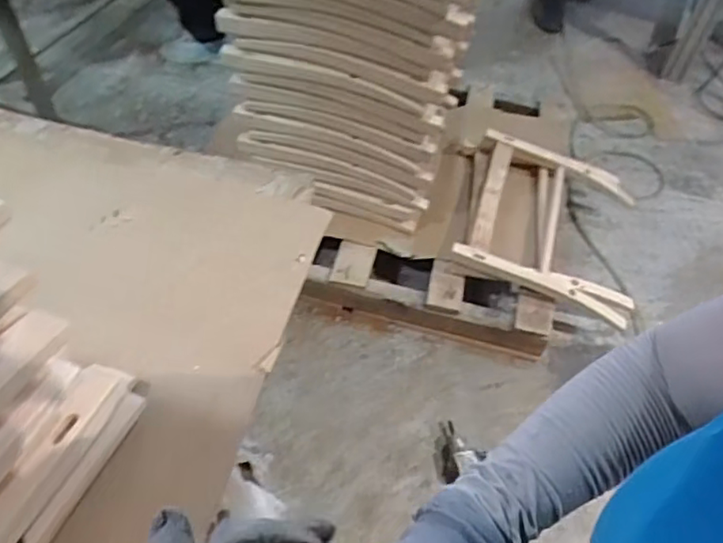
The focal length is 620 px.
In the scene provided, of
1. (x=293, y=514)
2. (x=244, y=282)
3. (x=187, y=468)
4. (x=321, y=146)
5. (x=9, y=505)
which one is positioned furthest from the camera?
(x=321, y=146)

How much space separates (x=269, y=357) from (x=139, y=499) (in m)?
0.186

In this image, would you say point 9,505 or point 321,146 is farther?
point 321,146

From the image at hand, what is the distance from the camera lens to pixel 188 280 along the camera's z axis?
0.751 meters

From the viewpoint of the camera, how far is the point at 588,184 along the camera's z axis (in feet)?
6.478

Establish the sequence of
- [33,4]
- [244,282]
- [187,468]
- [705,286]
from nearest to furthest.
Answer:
[187,468]
[244,282]
[705,286]
[33,4]

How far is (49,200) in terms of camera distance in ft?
2.745

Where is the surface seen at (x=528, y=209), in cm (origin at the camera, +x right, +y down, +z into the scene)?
(46.3, -17.3, 172.9)

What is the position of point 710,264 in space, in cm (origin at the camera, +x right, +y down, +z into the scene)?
(102.0, -2.0, 181.5)

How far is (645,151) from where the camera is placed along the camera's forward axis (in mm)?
2123

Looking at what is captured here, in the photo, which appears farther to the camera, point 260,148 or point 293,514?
point 260,148

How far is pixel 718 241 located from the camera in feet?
6.134

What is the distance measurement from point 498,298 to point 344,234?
0.445 meters

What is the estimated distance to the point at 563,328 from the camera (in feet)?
5.180

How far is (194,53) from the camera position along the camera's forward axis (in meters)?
2.132

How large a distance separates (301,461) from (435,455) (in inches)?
11.48

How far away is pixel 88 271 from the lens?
726mm

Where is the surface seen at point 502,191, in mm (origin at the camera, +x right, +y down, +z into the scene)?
(375, -213, 1651)

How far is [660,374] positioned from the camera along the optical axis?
387 millimetres

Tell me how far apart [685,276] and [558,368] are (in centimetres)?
55.0

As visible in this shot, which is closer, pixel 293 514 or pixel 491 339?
pixel 293 514

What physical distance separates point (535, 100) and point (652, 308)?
95.5 cm

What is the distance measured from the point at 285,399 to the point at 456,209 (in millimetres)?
649
